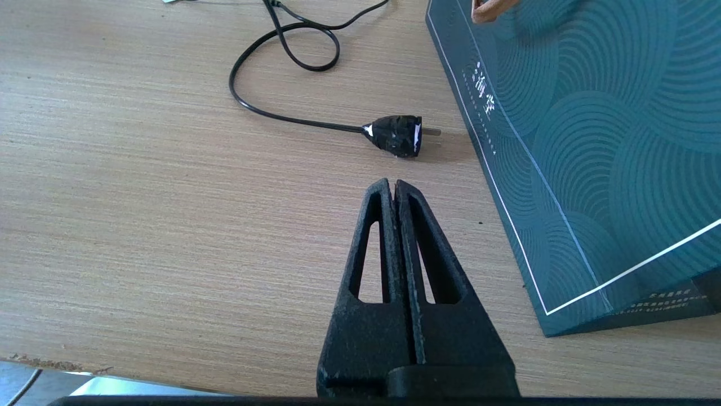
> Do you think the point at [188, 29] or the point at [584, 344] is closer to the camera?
the point at [584, 344]
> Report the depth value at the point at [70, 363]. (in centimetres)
around 20.4 centimeters
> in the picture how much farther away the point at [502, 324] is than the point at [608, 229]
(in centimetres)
around 6.1 centimeters
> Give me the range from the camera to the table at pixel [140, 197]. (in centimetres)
around 25.7 centimeters
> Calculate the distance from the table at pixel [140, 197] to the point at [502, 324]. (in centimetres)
around 26.1 centimeters
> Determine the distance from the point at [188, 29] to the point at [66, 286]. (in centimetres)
around 25.6 centimeters
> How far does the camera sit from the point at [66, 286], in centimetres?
around 22.5 centimeters
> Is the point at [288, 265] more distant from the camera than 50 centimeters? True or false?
false
